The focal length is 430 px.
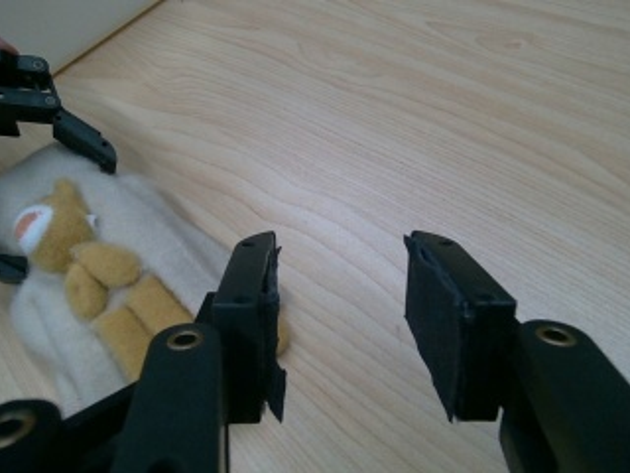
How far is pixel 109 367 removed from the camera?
177mm

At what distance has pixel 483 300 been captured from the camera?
7.1 centimetres

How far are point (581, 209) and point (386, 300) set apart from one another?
10.4 centimetres

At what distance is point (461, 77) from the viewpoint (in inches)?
10.51

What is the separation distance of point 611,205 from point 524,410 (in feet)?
0.588

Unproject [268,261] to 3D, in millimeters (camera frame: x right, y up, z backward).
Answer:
(-10, -5, -91)

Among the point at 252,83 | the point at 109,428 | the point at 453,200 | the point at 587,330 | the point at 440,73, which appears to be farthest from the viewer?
the point at 252,83

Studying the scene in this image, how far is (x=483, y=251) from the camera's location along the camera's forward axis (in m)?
0.202

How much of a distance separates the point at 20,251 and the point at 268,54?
0.211 m

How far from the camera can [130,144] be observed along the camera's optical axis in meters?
0.290

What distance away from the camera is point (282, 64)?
308mm

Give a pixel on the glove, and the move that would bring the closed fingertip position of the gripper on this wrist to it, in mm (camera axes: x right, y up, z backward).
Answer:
(87, 286), offset (-106, -16, -72)

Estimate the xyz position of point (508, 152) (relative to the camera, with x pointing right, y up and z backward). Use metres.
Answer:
(0.104, 0.045, -0.230)

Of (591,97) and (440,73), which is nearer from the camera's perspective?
(591,97)

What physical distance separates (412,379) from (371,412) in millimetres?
22

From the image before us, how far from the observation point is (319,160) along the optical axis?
25.0 cm

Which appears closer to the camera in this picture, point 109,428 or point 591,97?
point 109,428

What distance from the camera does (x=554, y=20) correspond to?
0.920 ft
